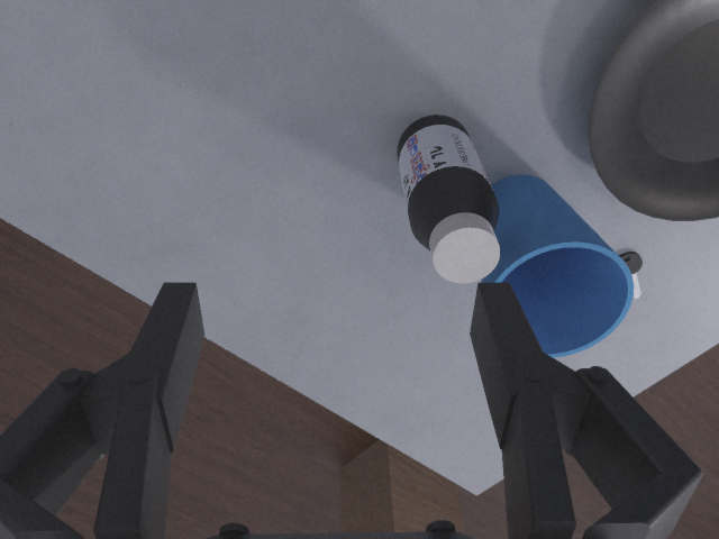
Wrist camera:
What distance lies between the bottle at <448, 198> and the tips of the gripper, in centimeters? 12.7
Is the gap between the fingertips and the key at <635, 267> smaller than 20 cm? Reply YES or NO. NO
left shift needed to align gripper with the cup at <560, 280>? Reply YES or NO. NO
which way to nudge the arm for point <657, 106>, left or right right
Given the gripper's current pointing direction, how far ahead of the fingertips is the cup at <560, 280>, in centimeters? 15.7
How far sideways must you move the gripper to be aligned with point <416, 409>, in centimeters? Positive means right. +5.7
